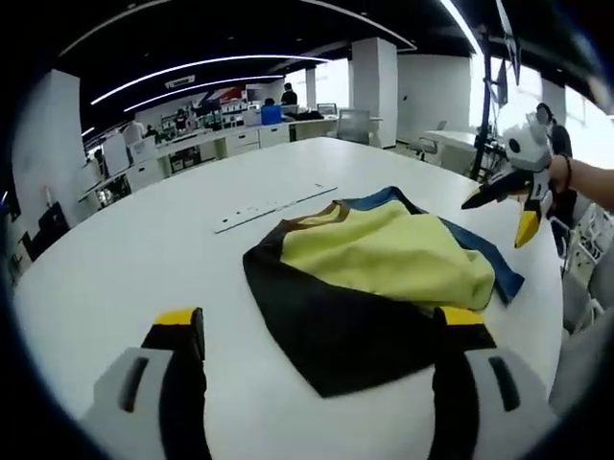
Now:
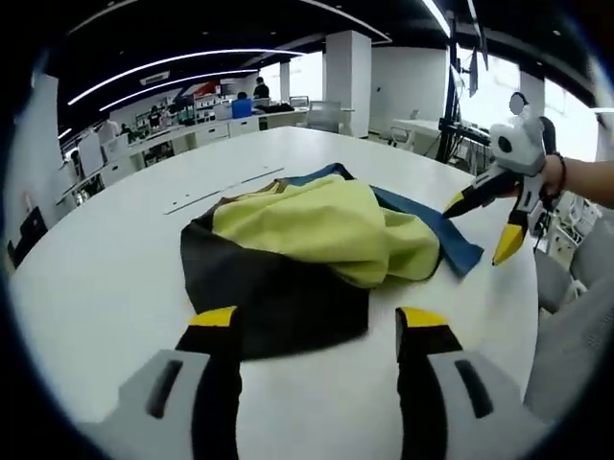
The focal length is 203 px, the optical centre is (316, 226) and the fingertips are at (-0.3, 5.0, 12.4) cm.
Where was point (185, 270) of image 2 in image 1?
[259, 302]
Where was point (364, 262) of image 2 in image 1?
[445, 301]
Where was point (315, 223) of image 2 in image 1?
[403, 262]
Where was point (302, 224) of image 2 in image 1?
[394, 264]
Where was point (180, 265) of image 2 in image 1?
[249, 294]
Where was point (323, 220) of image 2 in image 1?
[411, 260]
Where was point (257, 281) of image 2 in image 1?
[346, 320]
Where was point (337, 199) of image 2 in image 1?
[425, 241]
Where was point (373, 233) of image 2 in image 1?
[456, 273]
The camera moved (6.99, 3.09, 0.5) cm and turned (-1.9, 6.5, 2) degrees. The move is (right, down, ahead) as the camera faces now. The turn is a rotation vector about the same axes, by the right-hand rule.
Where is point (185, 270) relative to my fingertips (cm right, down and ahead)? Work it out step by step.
Same point in image 1: (259, 302)
Lens distortion: too large to triangulate
Depth ≈ 19.7 cm
Right of the camera ≈ -15.2 cm
Down from the camera ≈ 5.1 cm
From the fingertips = (right, down, depth) − fingertips = (-15.2, 5.1, 19.7) − (-0.3, 5.0, 12.4) = (-14.9, 0.1, 7.3) cm
Between the fingers? no
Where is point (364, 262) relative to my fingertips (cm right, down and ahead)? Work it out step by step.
Same point in image 1: (445, 301)
Lens distortion: too large to triangulate
Depth ≈ 16.0 cm
Right of the camera = (x − centre x) × depth / focal length = (364 − 316) × 16.0 / 203 = 3.8 cm
Down from the camera = (y − centre y) × depth / focal length = (262 − 226) × 16.0 / 203 = 2.8 cm
From the fingertips = (right, down, depth) − fingertips = (3.8, 2.8, 16.0) − (-0.3, 5.0, 12.4) = (4.1, -2.2, 3.6) cm
Between the fingers? no
